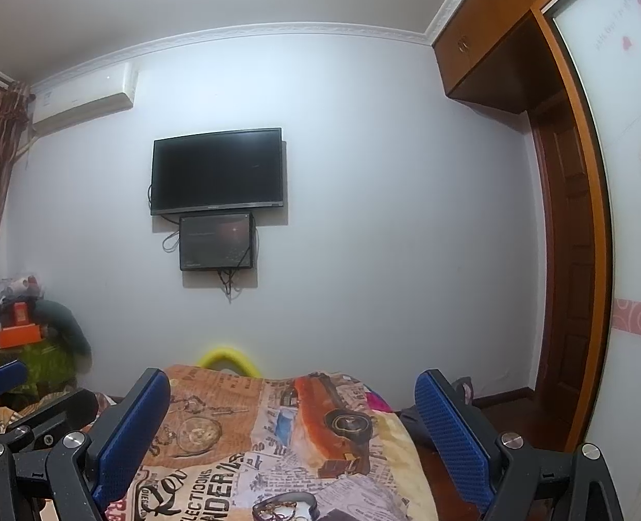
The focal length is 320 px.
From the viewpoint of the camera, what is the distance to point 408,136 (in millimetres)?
1747

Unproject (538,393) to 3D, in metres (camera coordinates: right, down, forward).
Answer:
(1.566, 0.872, 1.707)

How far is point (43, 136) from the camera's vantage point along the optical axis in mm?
1499

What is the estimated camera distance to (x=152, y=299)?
158.3 cm

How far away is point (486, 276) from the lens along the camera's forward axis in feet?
5.885

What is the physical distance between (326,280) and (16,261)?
2.143 metres

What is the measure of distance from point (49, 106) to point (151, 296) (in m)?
1.581

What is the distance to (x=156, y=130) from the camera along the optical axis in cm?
159.8

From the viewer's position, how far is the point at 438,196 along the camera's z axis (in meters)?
1.760

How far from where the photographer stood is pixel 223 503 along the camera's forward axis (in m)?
0.396

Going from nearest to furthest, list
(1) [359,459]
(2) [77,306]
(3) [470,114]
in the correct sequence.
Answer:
(1) [359,459]
(2) [77,306]
(3) [470,114]

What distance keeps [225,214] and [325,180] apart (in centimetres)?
56.2

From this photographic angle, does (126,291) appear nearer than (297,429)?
No

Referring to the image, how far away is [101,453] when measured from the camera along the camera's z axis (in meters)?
0.068

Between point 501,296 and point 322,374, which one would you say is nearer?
point 322,374

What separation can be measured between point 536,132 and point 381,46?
1186 mm

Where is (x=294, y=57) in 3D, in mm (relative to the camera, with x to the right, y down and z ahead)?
(-125, -1270, 1688)

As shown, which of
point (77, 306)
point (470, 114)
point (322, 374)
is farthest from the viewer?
point (470, 114)

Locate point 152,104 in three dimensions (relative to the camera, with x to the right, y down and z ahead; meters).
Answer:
(-0.993, -0.990, 1.595)

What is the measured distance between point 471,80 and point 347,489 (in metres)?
2.007

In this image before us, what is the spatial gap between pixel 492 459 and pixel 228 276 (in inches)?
64.83

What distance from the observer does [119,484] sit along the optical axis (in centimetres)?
6.9

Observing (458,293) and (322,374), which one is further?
(458,293)
